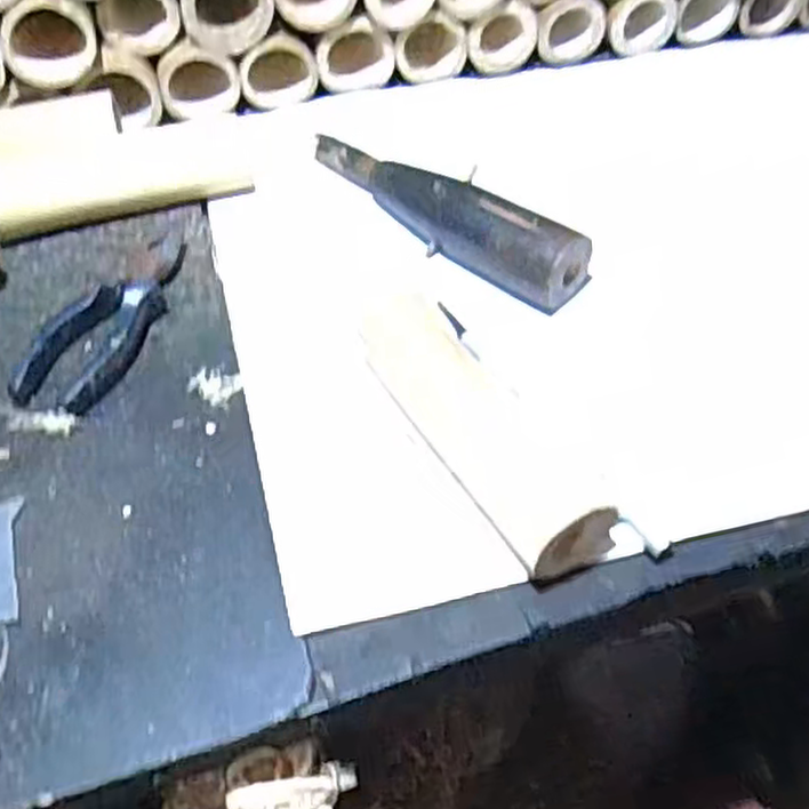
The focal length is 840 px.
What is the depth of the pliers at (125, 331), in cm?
52.0
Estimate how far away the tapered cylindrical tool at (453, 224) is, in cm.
56.6
